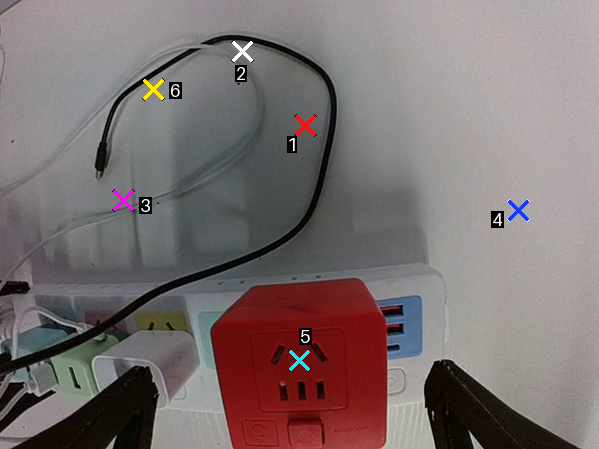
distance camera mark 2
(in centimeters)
19.0 centimetres

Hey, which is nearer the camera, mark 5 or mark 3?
mark 5

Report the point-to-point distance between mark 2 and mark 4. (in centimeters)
20.9 centimetres

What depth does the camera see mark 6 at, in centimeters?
19.6 centimetres

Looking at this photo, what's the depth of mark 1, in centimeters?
18.7 centimetres

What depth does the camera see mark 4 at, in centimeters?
17.5 centimetres

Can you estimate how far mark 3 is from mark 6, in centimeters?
8.0 centimetres

